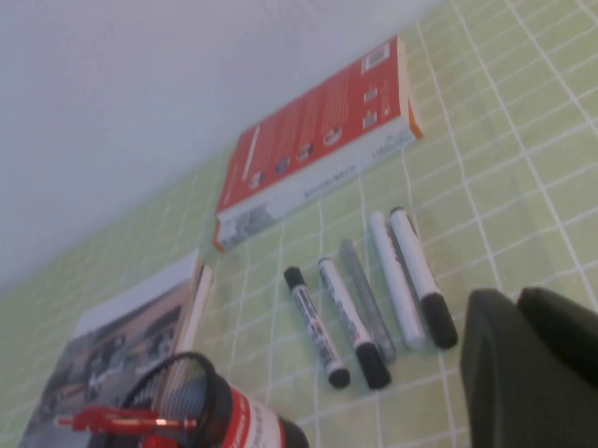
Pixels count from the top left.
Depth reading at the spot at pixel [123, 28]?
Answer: The distance from the camera to the spot at pixel [123, 28] is 0.735 m.
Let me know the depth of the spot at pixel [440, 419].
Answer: From where the picture was taken, the spot at pixel [440, 419] is about 0.329 m away.
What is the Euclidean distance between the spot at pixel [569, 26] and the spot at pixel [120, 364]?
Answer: A string stretched from the spot at pixel [569, 26] to the spot at pixel [120, 364] would measure 0.519 m.
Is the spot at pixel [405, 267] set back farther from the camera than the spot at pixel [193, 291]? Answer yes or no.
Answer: no
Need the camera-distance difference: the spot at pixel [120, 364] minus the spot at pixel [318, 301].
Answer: Depth-wise, the spot at pixel [120, 364] exceeds the spot at pixel [318, 301] by 0.089 m.
